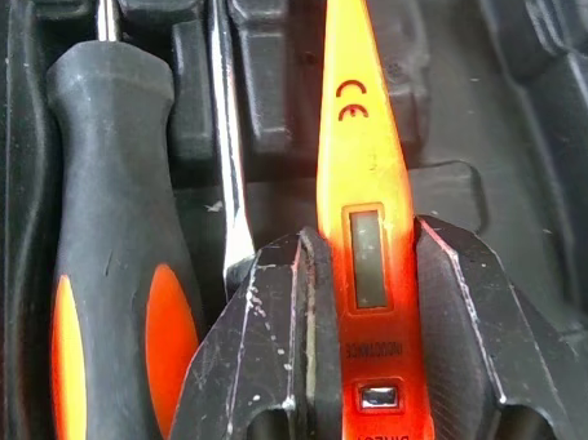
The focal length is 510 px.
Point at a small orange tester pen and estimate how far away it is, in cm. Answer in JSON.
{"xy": [361, 232], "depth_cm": 9.2}
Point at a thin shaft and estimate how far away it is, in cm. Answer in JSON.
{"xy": [219, 102], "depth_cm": 10.6}
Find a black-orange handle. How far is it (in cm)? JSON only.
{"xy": [109, 334], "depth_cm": 8.1}
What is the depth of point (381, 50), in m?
0.112
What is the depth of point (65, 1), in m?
0.103
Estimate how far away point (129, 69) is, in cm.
9.7
